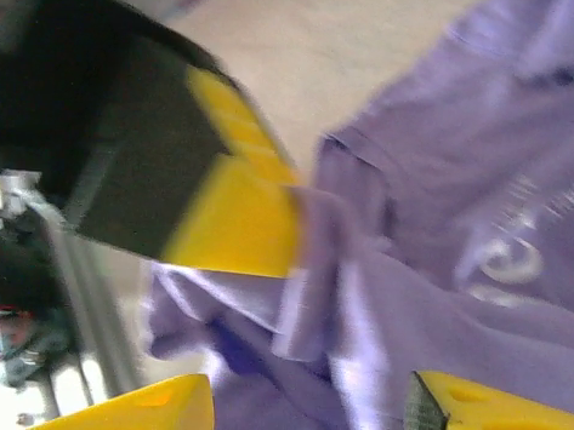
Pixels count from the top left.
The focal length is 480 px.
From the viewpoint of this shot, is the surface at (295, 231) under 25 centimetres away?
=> yes
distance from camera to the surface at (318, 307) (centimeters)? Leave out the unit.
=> 13.9
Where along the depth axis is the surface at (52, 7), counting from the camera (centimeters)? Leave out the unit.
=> 11.6
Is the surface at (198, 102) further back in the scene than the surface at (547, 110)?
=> no
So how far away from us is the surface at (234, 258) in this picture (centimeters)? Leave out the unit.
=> 13.4
